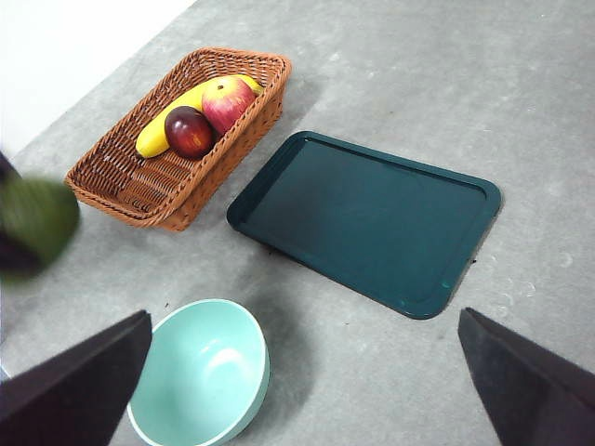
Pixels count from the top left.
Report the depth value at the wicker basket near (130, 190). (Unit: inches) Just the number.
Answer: 22.3
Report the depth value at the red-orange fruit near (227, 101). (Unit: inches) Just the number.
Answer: 20.3
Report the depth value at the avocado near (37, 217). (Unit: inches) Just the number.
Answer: 8.4
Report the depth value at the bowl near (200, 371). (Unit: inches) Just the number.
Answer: 15.2
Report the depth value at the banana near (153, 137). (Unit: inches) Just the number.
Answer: 21.9
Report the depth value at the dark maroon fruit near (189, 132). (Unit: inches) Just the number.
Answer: 20.5
